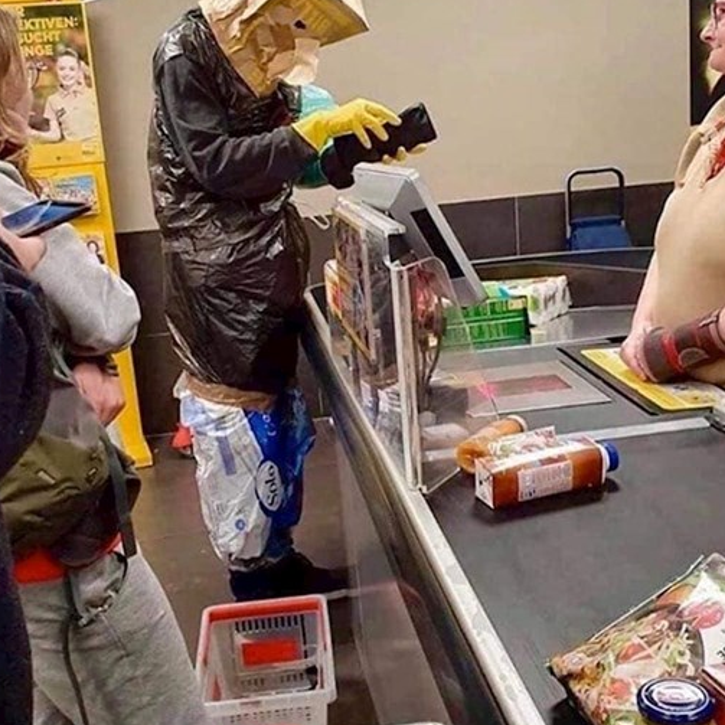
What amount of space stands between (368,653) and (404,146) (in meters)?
1.21

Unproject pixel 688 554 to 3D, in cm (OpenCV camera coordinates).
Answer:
(38, 22, 120)

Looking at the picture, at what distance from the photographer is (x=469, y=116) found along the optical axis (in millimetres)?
4450

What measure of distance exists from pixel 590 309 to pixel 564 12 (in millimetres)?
2171

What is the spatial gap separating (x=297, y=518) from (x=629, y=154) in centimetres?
257

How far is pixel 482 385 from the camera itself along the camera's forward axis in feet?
5.36

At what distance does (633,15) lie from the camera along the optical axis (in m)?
4.40

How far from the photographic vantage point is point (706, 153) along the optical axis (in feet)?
6.60

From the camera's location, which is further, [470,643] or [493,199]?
[493,199]

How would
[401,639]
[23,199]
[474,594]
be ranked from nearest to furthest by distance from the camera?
1. [474,594]
2. [23,199]
3. [401,639]

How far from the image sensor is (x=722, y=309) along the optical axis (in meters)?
1.79

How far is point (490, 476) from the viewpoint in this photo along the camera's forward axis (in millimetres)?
1347

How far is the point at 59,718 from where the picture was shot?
172cm

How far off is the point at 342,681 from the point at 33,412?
1836 mm

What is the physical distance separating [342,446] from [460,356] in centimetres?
85

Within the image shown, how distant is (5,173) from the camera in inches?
53.8

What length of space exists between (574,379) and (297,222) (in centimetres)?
108

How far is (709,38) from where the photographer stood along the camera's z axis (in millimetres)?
1918

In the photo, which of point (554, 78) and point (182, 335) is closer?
point (182, 335)

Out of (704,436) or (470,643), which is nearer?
(470,643)

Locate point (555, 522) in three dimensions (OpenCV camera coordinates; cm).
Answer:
(25, 20, 131)

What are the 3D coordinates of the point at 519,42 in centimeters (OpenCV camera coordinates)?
(68, -139, 439)

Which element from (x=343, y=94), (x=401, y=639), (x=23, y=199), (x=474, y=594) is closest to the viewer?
(x=474, y=594)
